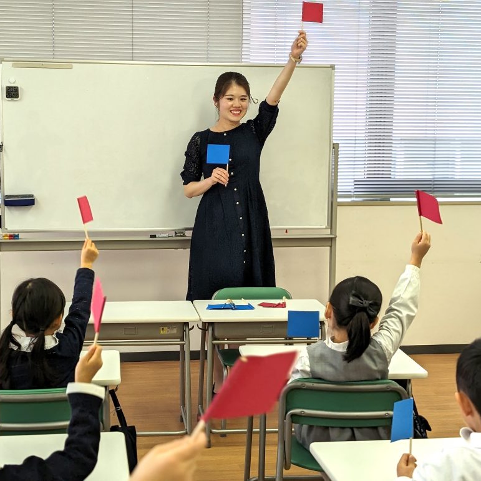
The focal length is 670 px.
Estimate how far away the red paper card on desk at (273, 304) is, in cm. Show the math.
Edge pixels: (258, 304), (286, 304)
Physical size ≈ 14.0 cm
Size in the image = 286 - 258 = 28 px
Depth = focal length × physical size / size in the image = 670 × 14.0 / 28 = 335.0 cm
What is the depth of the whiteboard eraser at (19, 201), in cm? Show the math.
Edge pixels: (3, 201), (35, 200)
Physical size ≈ 18.8 cm
Size in the image = √((35 - 3)² + (201 - 200)²) = 32 px
Depth = focal length × physical size / size in the image = 670 × 18.8 / 32 = 393.6 cm
